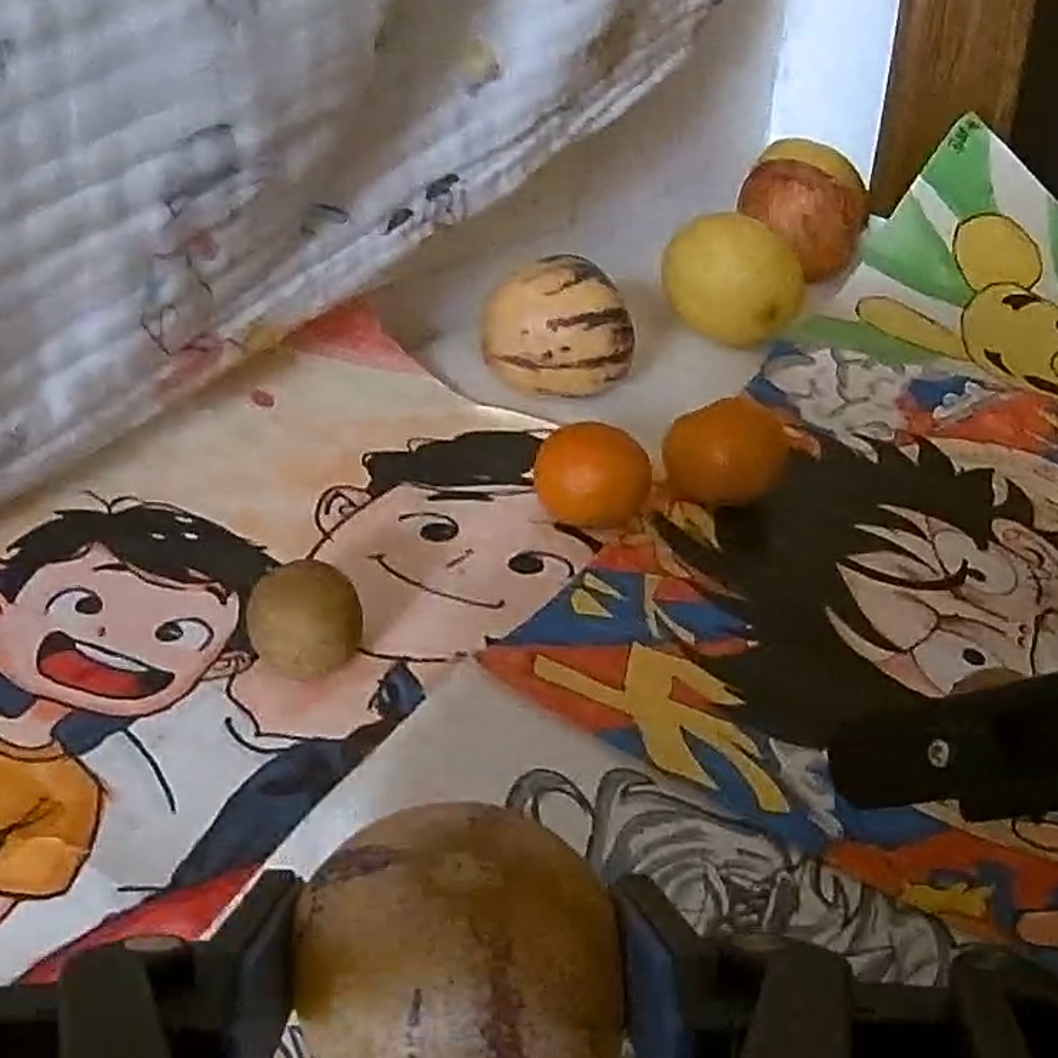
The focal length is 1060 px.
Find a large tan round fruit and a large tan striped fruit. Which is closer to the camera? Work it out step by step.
Large tan round fruit: at (458, 948), depth ≈ 12.2 cm
Large tan striped fruit: at (554, 329), depth ≈ 34.2 cm
Comparison: 12.2 < 34.2
Closer: large tan round fruit
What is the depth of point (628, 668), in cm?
25.3
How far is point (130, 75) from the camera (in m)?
0.21
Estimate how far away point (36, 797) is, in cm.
21.3
